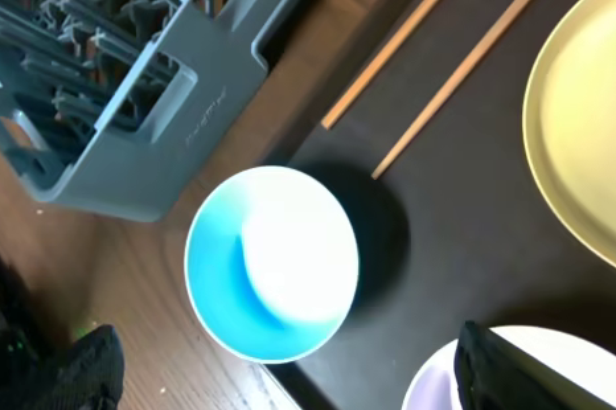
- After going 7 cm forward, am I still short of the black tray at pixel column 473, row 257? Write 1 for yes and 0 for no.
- 1
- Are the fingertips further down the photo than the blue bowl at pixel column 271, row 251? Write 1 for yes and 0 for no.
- 1
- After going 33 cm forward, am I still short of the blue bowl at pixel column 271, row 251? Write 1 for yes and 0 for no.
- 0
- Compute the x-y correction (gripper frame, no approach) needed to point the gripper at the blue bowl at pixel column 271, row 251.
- 0.8 cm left / 8.8 cm down
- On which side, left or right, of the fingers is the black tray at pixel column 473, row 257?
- right
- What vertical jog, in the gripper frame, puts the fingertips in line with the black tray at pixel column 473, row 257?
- 6.3 cm down
